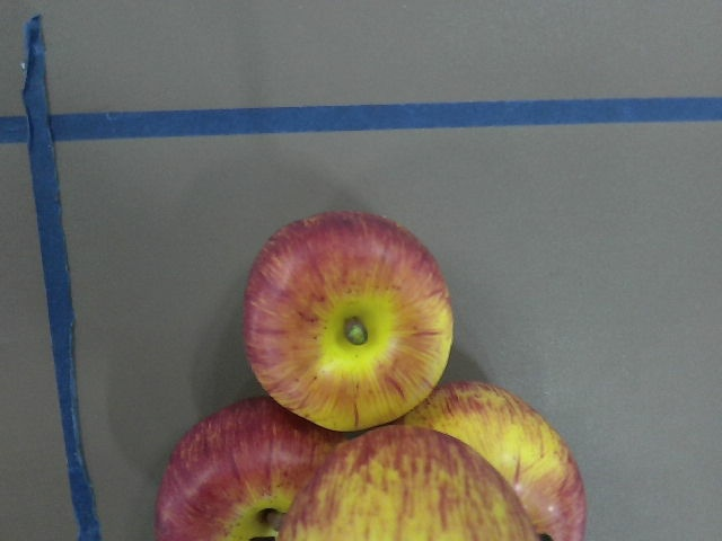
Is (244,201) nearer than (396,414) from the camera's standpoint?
No

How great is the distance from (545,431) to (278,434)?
0.090 m

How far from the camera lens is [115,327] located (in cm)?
20.6

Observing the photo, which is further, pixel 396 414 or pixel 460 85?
pixel 460 85

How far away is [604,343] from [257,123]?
6.70 inches

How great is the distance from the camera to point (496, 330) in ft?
0.723

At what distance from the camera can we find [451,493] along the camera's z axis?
0.400ft

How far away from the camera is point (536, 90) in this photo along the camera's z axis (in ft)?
0.685

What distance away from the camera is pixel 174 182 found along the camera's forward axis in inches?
7.89

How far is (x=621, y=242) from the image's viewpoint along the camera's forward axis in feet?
0.723

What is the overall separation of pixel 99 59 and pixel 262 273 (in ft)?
0.362

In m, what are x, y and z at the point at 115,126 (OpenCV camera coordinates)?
(-0.092, -0.055, 0.196)

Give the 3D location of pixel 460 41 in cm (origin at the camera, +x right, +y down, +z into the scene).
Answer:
(3.9, -9.0, 20.4)

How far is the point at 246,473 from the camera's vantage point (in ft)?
0.534

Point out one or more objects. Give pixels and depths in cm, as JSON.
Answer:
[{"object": "base apples", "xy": [350, 328], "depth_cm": 15.6}, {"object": "held apple", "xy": [405, 491], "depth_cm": 12.1}]

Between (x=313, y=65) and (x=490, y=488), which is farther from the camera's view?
(x=313, y=65)

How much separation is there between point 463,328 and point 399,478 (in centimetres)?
10.3

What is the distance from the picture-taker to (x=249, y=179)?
203 millimetres
